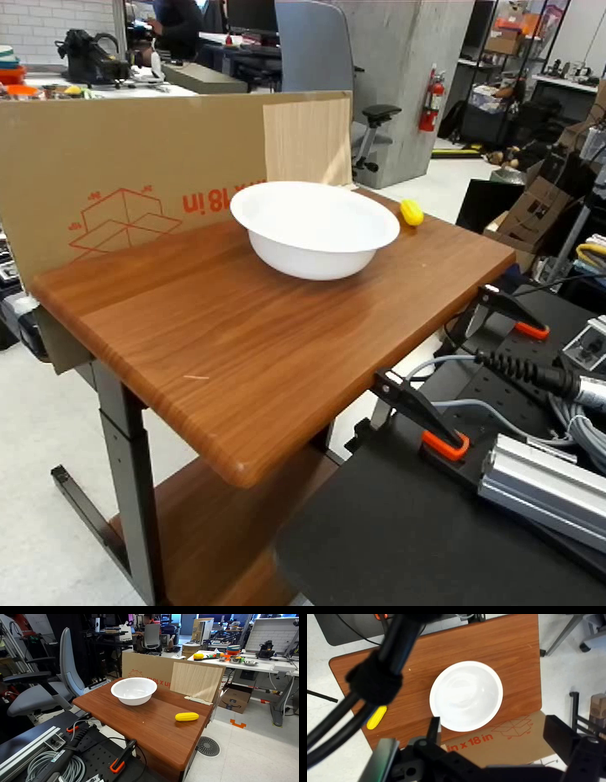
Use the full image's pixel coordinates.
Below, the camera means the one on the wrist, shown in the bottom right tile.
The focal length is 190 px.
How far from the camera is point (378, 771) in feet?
0.293

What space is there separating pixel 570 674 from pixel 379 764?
1.681 metres

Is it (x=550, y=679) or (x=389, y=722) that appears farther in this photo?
(x=550, y=679)

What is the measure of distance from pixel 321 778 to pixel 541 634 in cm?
175.1

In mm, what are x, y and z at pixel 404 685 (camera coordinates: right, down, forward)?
(-146, -35, 547)

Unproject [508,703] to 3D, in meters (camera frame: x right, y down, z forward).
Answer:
(0.174, 0.018, 0.635)

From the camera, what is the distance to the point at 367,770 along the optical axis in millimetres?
90

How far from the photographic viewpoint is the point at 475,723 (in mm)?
568

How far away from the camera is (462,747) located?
61.3cm

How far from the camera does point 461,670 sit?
532mm

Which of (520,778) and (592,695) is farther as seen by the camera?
(592,695)

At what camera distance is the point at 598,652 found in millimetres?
1460

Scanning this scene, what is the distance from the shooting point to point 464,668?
52.9 cm

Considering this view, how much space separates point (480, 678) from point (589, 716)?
1.496m

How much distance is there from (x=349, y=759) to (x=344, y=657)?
1.008 metres

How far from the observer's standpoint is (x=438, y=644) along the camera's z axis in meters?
0.527

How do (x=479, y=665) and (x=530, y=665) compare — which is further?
(x=530, y=665)
